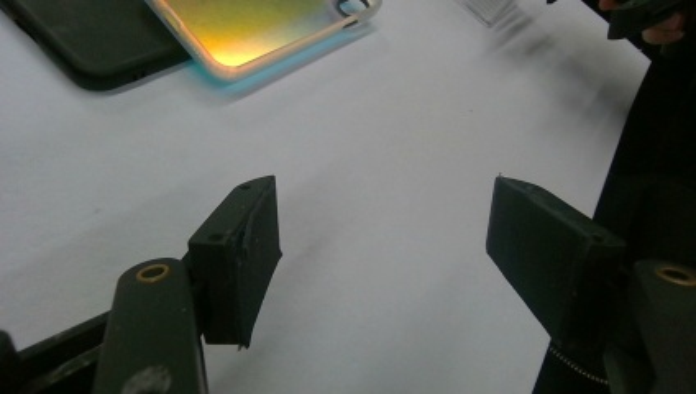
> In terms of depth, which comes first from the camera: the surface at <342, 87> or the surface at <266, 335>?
The surface at <266, 335>
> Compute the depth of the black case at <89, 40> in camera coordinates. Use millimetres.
155 mm
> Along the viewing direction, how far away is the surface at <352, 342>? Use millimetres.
148 mm
